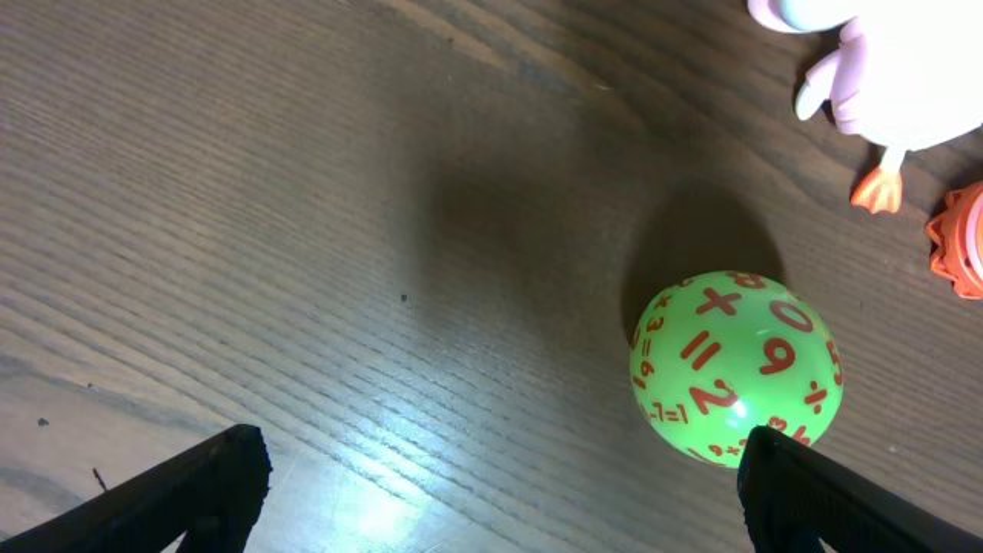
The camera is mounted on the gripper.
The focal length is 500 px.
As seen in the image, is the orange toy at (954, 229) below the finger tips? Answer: No.
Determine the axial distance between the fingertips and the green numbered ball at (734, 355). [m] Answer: Still 0.050 m.
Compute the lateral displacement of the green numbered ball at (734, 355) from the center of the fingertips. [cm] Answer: From here, 7.1 cm right.
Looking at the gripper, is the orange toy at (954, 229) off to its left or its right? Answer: I'm going with right.
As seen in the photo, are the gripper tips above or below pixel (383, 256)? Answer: The gripper tips appear below pixel (383, 256) in the photo.
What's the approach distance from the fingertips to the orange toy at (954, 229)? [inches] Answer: Around 4.5 in to go.
